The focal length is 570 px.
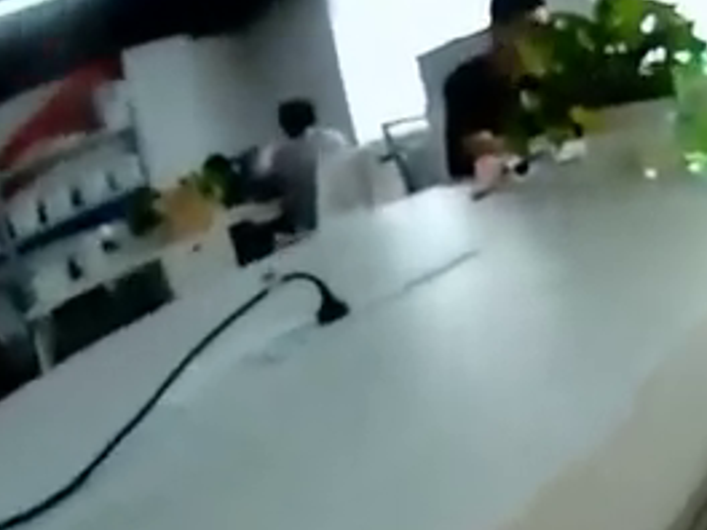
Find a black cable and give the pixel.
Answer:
[108,445]

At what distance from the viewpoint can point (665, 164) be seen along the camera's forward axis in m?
0.83

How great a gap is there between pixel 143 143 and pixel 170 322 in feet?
14.56

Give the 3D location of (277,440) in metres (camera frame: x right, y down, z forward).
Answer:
(-0.057, 0.115, 0.369)

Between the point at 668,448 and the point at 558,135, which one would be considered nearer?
the point at 668,448

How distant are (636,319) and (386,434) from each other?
0.635 ft

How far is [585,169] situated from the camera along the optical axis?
42.48 inches

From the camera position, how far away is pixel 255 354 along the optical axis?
0.57 m

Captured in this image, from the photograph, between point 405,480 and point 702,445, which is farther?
point 405,480

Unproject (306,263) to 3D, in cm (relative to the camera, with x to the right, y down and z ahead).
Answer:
(-8.0, -0.3, 95.2)

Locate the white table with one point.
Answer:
[215, 499]

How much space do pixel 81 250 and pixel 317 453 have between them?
2.95 m

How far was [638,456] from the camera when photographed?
17.8 cm

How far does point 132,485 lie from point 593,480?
33.7 centimetres

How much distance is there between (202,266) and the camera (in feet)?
9.44

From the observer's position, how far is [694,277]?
392 millimetres

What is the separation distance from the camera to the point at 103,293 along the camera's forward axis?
4.18 m

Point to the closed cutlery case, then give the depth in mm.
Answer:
(657, 472), 166 mm

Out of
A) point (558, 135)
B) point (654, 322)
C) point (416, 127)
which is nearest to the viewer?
point (654, 322)

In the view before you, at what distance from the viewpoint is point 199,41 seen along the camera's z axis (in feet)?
16.85
